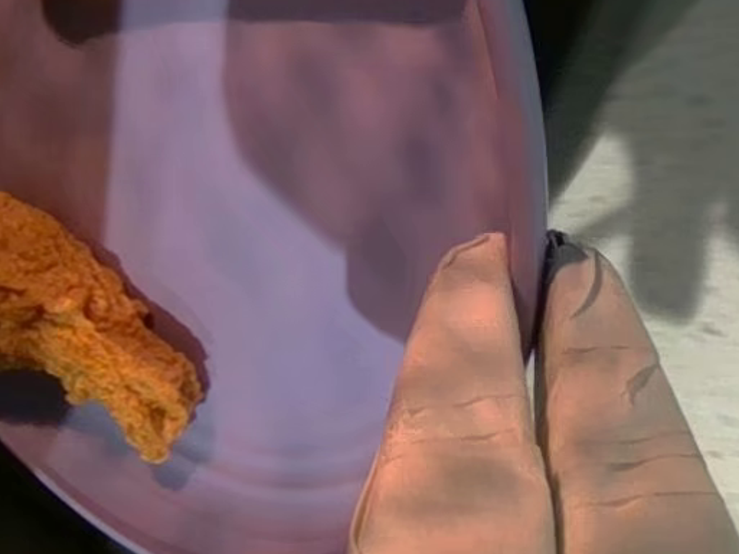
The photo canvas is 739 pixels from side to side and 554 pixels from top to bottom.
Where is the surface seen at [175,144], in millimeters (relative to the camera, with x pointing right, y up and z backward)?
(-43, 29, -209)

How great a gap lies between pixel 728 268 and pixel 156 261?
0.138 metres

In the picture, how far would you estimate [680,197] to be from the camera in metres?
0.227

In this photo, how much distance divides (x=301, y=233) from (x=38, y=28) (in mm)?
82

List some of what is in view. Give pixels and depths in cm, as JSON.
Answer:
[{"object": "plate", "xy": [313, 147], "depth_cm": 18.4}, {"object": "fried chunk", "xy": [10, 298], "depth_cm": 20.0}]

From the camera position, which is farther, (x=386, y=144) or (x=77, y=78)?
(x=77, y=78)

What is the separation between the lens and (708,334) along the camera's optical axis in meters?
0.232

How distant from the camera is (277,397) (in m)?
0.207

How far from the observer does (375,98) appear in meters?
0.167

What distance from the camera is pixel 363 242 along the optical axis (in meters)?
0.182

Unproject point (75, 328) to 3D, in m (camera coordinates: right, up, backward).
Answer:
(-0.063, -0.011, -0.201)

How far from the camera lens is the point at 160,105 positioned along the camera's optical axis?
20.8cm

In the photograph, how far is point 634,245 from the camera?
23.7 cm

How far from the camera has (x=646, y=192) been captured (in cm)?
23.1

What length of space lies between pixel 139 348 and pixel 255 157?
0.049m

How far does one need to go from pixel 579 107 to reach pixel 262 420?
11.1 centimetres

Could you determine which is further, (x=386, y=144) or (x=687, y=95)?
(x=687, y=95)
